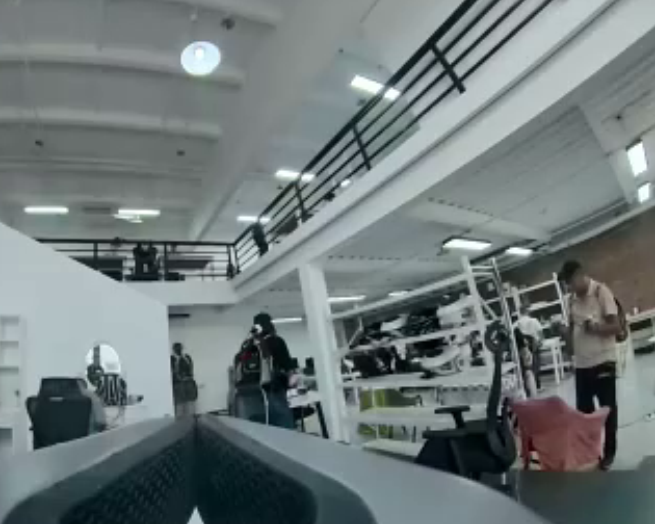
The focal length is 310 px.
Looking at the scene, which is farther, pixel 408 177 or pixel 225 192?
pixel 225 192

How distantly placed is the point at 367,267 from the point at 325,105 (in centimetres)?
330.5

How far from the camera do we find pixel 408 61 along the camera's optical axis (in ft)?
9.826

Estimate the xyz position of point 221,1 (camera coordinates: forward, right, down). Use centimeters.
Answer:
(375.0, -123.0, -393.1)

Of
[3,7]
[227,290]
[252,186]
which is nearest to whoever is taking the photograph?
[3,7]

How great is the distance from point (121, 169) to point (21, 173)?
2.504 m

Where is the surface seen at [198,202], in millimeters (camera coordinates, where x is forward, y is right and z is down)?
(7973, -3409, -1662)

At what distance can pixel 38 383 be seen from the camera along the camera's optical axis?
2.353 metres

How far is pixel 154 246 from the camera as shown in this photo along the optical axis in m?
5.525

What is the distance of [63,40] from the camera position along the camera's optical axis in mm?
3110

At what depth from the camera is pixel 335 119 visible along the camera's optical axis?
6611 millimetres

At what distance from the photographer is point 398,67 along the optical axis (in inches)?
128.90

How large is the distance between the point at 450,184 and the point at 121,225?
319.87 inches

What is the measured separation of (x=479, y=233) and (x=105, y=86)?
21.772 feet

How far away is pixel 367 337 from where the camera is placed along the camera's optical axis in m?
3.694

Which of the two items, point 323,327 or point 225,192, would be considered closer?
point 323,327

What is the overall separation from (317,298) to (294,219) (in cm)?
152.6

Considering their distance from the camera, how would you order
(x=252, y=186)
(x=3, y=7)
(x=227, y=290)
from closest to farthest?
(x=3, y=7), (x=227, y=290), (x=252, y=186)

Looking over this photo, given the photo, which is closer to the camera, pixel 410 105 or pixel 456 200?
pixel 410 105

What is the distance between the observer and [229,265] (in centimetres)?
636.2

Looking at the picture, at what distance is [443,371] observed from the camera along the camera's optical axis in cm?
308.8

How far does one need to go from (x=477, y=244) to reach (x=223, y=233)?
7.188 metres

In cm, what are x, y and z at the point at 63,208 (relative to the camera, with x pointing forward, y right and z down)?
(600.0, -655.1, -145.4)
